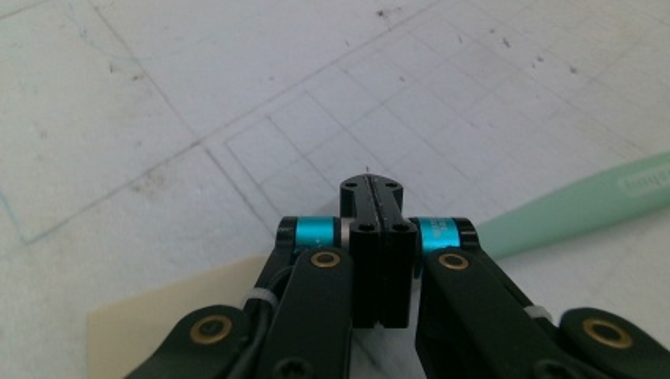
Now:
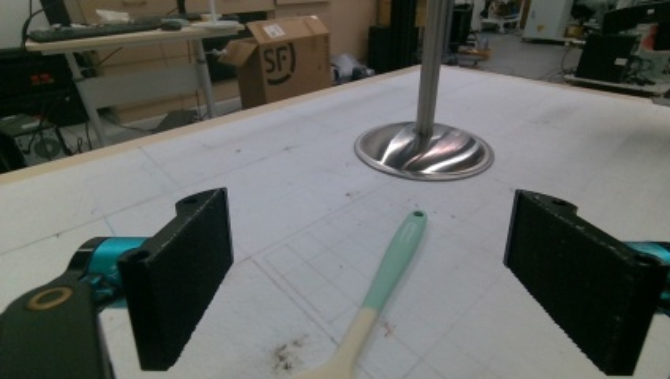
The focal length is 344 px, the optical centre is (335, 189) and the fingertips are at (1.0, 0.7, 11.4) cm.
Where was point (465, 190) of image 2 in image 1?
[597, 13]
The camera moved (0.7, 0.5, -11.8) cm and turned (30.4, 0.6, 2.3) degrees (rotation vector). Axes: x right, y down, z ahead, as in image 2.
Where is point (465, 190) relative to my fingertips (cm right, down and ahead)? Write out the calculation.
Same point in image 1: (597, 13)
Lens distortion: small
Corrected for the turn = (597, 13) rotated by (-30.4, -0.6, -2.3) degrees = (559, 201)
Parallax in x = 559 - 465 = 94 px
Pixels from centre = 559 - 335 = 224 px
Depth = (focal length * move right - pixels from centre * move ahead) / parallax = (344 * 0.7 - 224 * (-11.8)) / 94 = (240.8 - (-2643.2)) / 94 = 2884 / 94 = 30.7 cm
Right of the camera = (x - centre x) * depth / focal length = (465 - 335) * 30.7 / 344 = 11.6 cm
Down from the camera = (y - centre y) * depth / focal length = (190 - 189) * 30.7 / 344 = 0.1 cm
Offset = (right, down, depth) - fingertips = (11.6, 0.1, 30.7) - (1.0, 0.7, 11.4) = (10.6, -0.6, 19.3) cm
Between the fingers? no
